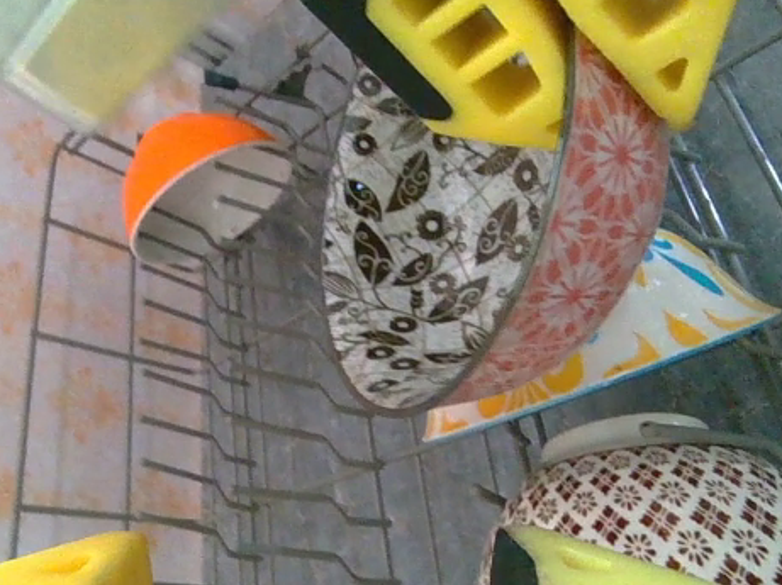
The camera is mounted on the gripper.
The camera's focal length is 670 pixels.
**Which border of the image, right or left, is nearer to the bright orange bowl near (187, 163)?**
left

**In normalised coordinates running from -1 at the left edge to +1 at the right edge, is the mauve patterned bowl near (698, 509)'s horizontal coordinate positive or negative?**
positive

